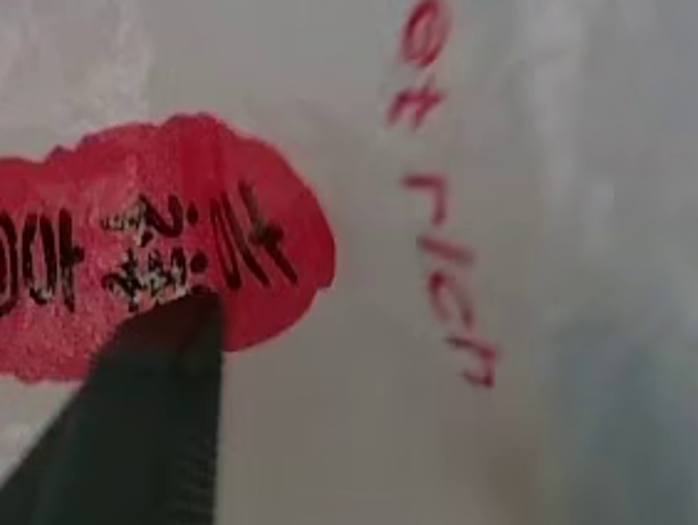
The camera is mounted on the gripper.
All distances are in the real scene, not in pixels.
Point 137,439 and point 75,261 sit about 4.9 cm from each other.
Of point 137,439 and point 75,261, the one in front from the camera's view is point 137,439.
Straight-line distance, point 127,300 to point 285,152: 2.6 cm.
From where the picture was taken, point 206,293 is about 10.3 cm away.
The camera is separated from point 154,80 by 12.4 cm.
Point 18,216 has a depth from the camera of 11.8 cm.
